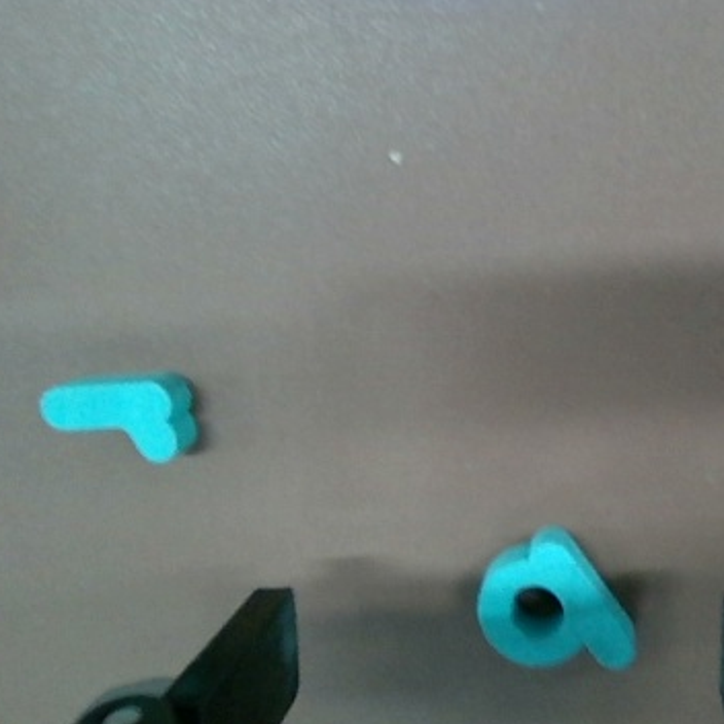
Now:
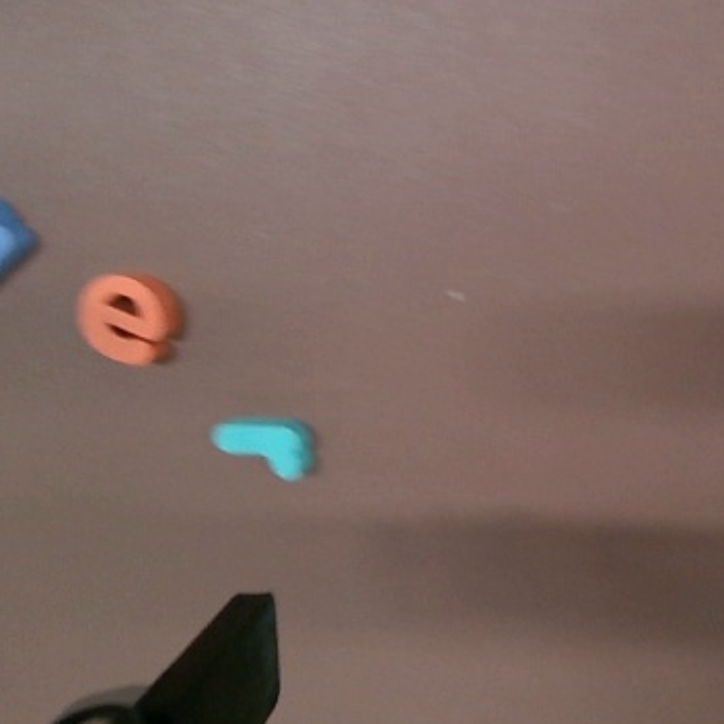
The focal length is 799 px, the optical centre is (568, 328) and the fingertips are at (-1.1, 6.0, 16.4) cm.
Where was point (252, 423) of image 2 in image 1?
[99, 384]
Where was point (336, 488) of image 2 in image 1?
[237, 472]
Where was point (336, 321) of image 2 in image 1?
[215, 216]
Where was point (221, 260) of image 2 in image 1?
[24, 135]
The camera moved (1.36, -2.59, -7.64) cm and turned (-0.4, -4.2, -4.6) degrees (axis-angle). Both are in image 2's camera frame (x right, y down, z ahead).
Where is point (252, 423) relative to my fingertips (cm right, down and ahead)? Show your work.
Same point in image 1: (99, 384)
Lens distortion: small
Corrected for the turn = (99, 384) rotated by (0.4, 4.2, 4.6) degrees = (172, 342)
Shift in y = 342 − 423 = -81 px
Pixels from centre = 342 − 328 = 14 px
Depth = (focal length × move down − pixels from centre × move ahead) / shift = (799 × (-2.59) − 14 × (-7.64)) / (-81) = (-2069.41 − (-106.96)) / (-81) = -1962.45 / (-81) = 24.2 cm
Right of the camera = (x − centre x) × depth / focal length = (252 − 568) × 24.2 / 799 = -9.6 cm
Down from the camera = (y − centre y) × depth / focal length = (423 − 328) × 24.2 / 799 = 2.9 cm
From the fingertips = (right, down, depth) − fingertips = (-9.6, 2.9, 24.2) − (-1.1, 6.0, 16.4) = (-8.5, -3.1, 7.8) cm
Is that point where the fingertips would close? no
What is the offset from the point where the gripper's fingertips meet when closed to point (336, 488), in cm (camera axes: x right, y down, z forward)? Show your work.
Same point in image 1: (237, 472)
Lens distortion: small
Corrected for the turn = (237, 472) rotated by (0.4, 4.2, 4.6) degrees = (294, 438)
Shift in y = 438 − 488 = -50 px
Pixels from centre = 438 − 328 = 110 px
Depth = (focal length × move down − pixels from centre × move ahead) / shift = (799 × (-2.59) − 110 × (-7.64)) / (-50) = (-2069.41 − (-840.4)) / (-50) = -1229.01 / (-50) = 24.6 cm
Right of the camera = (x − centre x) × depth / focal length = (336 − 568) × 24.6 / 799 = -7.1 cm
Down from the camera = (y − centre y) × depth / focal length = (488 − 328) × 24.6 / 799 = 4.9 cm
From the fingertips = (right, down, depth) − fingertips = (-7.1, 4.9, 24.6) − (-1.1, 6.0, 16.4) = (-6.0, -1.1, 8.2) cm
Is that point where the fingertips would close? no
